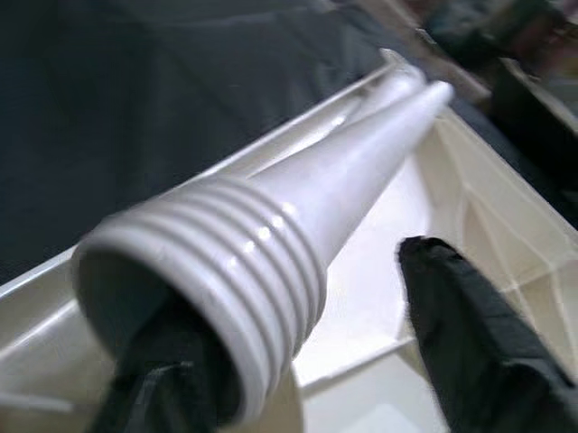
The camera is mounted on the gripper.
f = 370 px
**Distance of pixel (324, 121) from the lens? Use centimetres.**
It's about 26.6 centimetres away.

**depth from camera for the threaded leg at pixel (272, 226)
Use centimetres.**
About 7.8 centimetres from the camera.

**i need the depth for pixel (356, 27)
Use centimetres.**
About 51.4 centimetres from the camera.

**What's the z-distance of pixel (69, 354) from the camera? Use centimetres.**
Estimated at 10.8 centimetres.

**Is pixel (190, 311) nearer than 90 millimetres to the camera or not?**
yes

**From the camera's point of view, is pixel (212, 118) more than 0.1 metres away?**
yes

